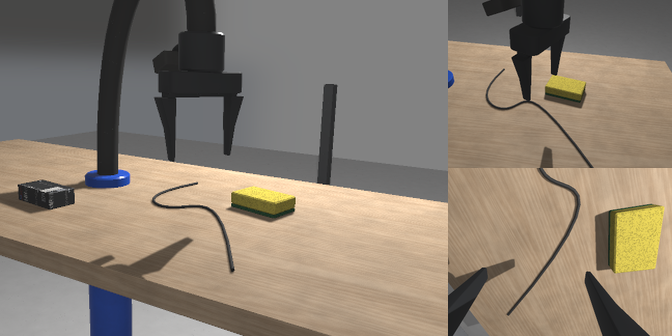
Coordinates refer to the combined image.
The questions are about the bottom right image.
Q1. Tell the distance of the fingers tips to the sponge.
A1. 6.1in

